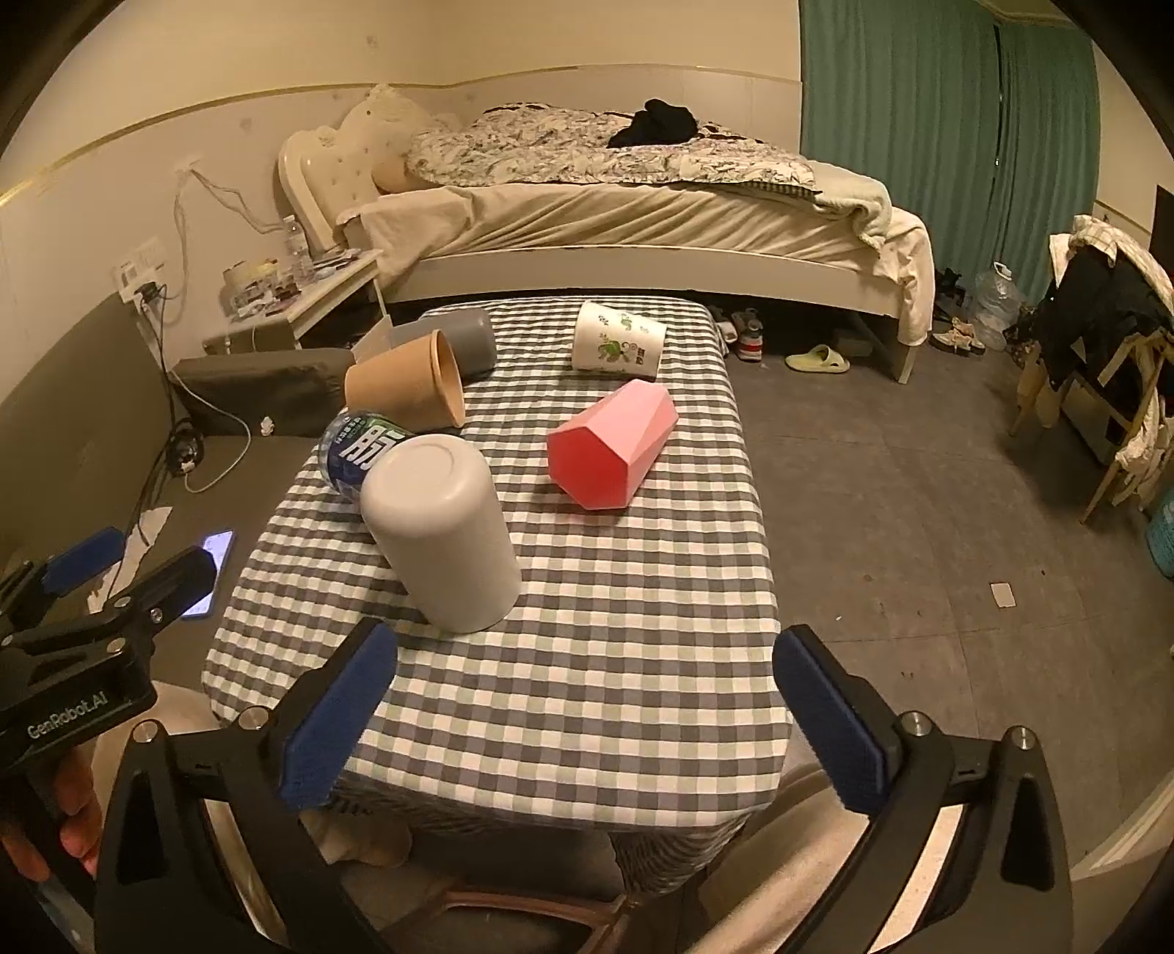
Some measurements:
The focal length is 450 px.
Question: Suppose the white cup at pixel x=617, y=343 stays put and the brown paper cup at pixel x=409, y=385 gets nudged away from it. Seen from the camera, does the brown paper cup at pixel x=409, y=385 slide right or left?
Answer: Left

Question: For an arm entering from the left edge of the camera's view, which of the white cup at pixel x=617, y=343 or the brown paper cup at pixel x=409, y=385 is first in line?
Answer: The brown paper cup

